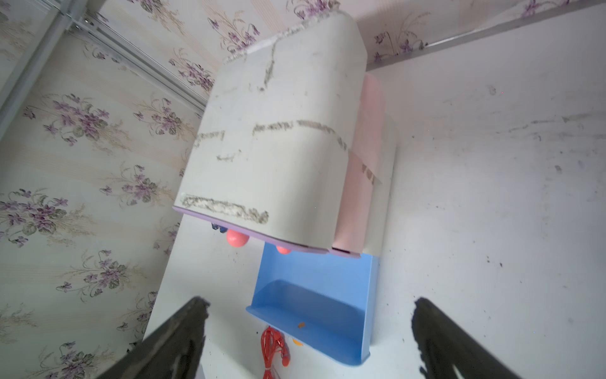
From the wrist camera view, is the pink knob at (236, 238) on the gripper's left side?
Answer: Yes.
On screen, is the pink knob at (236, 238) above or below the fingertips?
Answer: Above.
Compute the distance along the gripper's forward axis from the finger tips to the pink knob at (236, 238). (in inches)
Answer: 4.2
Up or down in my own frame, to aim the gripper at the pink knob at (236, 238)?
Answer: down
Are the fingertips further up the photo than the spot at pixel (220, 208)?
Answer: No.
